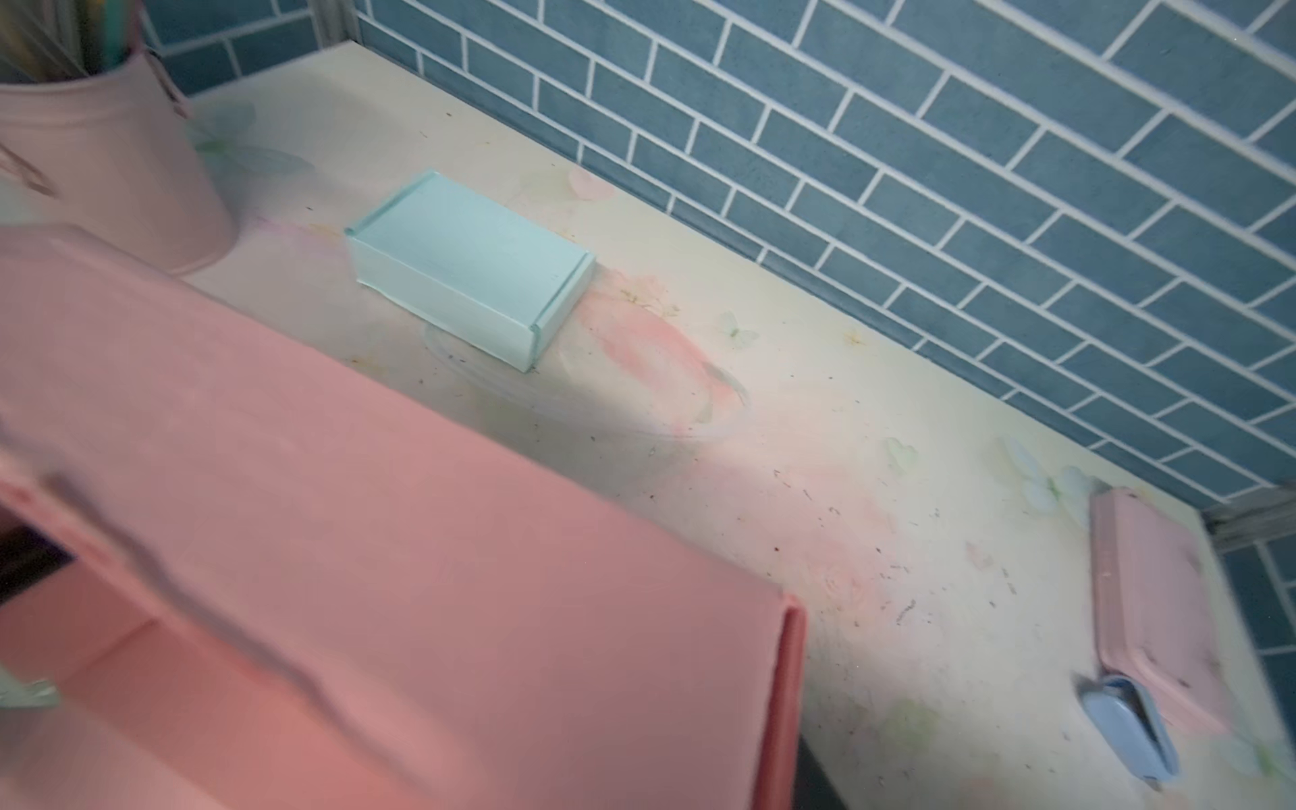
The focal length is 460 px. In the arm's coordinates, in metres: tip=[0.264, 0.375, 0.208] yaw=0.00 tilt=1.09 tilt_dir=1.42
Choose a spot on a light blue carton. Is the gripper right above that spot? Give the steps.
Light blue carton: pixel (456, 257)
Spot straight below the gripper: (559, 733)
Error right in the picture ~ -0.114 m
Error up in the picture ~ 0.286 m
Picture right, in the arm's axes = (cos(yaw), sin(yaw)) = (cos(0.00), sin(0.00)) = (1.000, 0.000)
Picture up, in the arm's axes = (-sin(yaw), cos(yaw)) = (0.000, 1.000)
Move = error right * picture right + error up * picture up = -0.114 * (1.000, 0.000) + 0.286 * (0.000, 1.000) = (-0.114, 0.286) m
Target = tip + move = (0.264, 0.375) + (-0.114, 0.286) = (0.150, 0.661) m
Length of the move = sqrt((-0.114)**2 + 0.286**2) = 0.308 m
Lined up (within 0.02 m)? 0.308 >= 0.02, so no
